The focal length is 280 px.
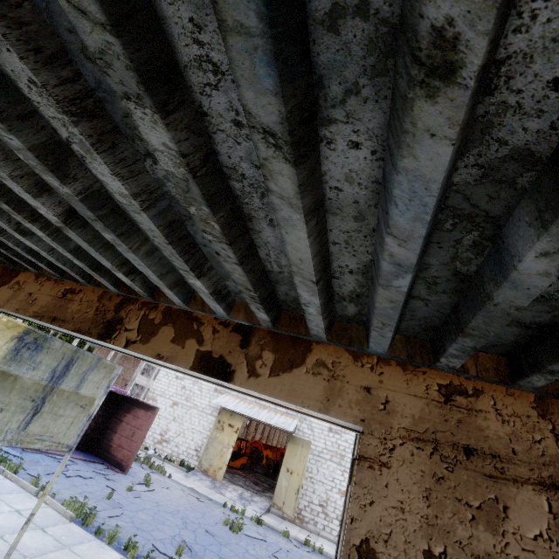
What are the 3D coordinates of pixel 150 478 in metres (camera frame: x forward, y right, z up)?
(13.30, -6.13, -9.46)

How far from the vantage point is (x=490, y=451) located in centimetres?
200

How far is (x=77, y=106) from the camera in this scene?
1272 mm

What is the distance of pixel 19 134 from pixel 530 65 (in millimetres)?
2238

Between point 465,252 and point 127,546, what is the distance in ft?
34.9

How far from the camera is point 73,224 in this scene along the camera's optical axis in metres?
2.34

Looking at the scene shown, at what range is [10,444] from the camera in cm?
470

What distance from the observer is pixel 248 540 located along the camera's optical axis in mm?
11188

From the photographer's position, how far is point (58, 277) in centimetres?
389

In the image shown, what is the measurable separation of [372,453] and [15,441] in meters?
5.99

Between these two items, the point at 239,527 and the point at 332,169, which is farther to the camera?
the point at 239,527

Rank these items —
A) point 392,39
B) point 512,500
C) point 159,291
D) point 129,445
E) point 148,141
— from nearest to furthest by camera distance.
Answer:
point 392,39 → point 148,141 → point 512,500 → point 159,291 → point 129,445

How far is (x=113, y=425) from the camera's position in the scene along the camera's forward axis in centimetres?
1480

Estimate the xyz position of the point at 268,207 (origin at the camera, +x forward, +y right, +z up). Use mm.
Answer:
(1581, -62, 408)

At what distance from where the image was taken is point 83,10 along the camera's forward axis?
86 centimetres

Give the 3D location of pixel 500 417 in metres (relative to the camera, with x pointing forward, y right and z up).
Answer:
(2.09, 1.65, -1.03)

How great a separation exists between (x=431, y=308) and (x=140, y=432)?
1652cm

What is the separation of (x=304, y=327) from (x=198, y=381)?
877 inches

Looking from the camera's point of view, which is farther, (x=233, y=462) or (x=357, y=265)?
(x=233, y=462)

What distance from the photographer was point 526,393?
7.02ft

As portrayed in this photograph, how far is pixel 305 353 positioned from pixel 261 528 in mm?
15351

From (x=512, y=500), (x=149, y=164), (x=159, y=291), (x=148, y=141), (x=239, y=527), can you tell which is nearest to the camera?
(x=148, y=141)

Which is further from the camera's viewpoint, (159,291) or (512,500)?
(159,291)
